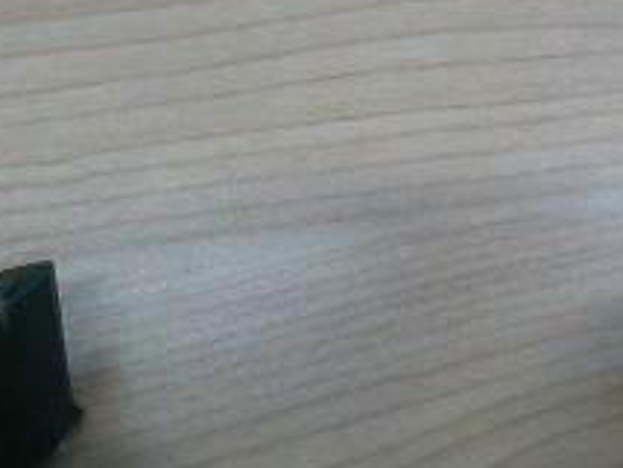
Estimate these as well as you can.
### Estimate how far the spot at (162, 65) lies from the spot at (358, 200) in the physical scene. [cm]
4.8 cm

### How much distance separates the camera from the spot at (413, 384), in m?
0.097 m

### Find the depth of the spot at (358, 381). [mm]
97 mm

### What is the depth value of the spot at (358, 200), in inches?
4.4 in

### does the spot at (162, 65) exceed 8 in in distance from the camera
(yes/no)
no

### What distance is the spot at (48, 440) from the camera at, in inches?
3.0 in

